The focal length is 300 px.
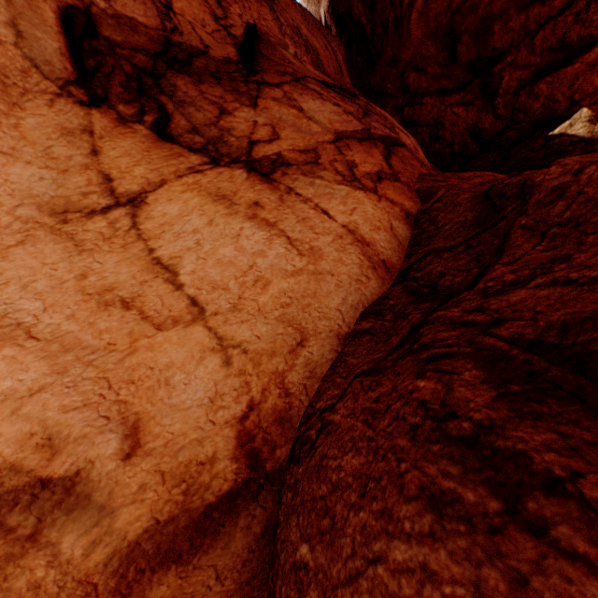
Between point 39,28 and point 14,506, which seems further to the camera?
point 39,28

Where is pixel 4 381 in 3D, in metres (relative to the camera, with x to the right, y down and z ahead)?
(-2.46, 0.69, 2.49)

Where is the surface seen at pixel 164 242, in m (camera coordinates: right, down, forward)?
(-1.47, -0.62, 3.27)

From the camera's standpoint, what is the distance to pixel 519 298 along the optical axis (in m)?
2.05

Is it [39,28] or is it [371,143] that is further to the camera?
[371,143]

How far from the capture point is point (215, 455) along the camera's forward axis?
2.93 metres

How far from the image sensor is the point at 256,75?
17.6ft

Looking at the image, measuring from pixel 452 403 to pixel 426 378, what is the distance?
23 centimetres

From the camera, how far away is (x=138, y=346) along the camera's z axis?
2.88 metres

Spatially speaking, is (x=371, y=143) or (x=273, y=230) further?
(x=371, y=143)

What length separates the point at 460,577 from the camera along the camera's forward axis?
1202 millimetres

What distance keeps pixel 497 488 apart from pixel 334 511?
119 centimetres

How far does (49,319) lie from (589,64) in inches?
572

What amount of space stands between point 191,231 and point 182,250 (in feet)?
0.88

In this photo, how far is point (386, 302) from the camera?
138 inches

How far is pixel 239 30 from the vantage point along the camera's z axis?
6.14m

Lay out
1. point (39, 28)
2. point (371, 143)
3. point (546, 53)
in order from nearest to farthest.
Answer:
point (39, 28)
point (371, 143)
point (546, 53)

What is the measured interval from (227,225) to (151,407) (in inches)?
81.7

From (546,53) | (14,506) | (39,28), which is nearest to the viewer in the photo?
(14,506)

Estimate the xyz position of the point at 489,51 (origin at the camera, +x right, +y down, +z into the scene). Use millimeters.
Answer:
(6270, -8149, 9859)

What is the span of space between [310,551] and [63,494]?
2154 millimetres

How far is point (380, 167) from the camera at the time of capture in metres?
4.65

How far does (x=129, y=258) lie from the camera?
3.13m
